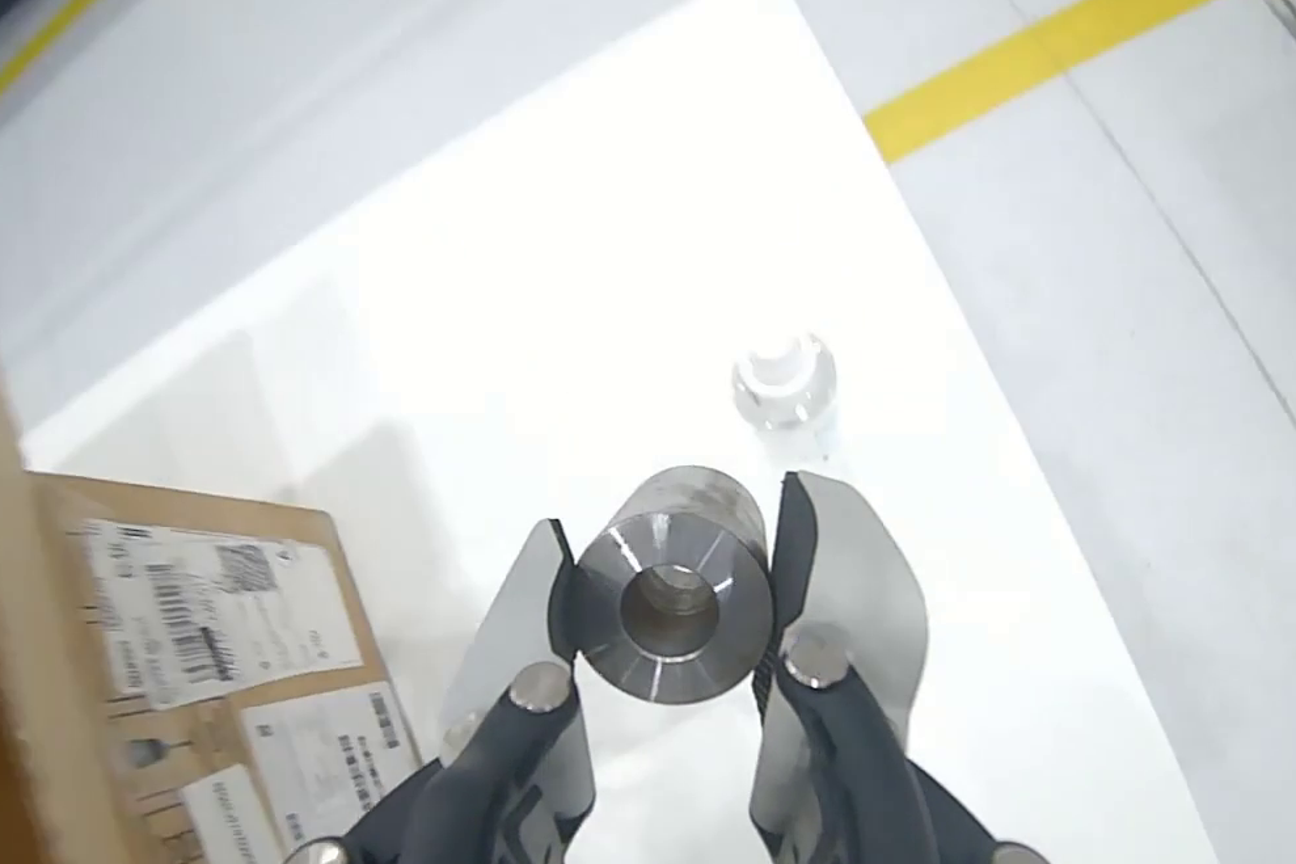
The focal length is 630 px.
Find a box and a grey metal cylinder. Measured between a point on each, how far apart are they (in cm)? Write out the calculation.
Box: at (130, 696), depth ≈ 23.0 cm
Grey metal cylinder: at (671, 619), depth ≈ 11.4 cm
Gap in the image plane ≈ 21.5 cm
Depth gap = 23.0 - 11.4 = 11.6 cm
Total distance = √(gap in the image plane² + depth gap²) = √(21.5² + 11.6²) = 24.4 cm
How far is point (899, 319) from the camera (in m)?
0.307
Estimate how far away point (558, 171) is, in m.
0.367
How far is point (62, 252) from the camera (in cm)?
148.3
